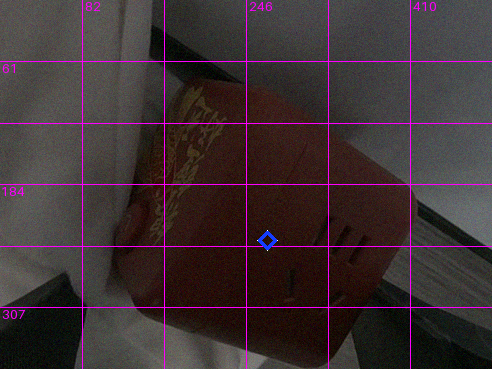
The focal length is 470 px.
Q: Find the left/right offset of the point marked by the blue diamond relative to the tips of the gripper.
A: Right: 0.012 m.
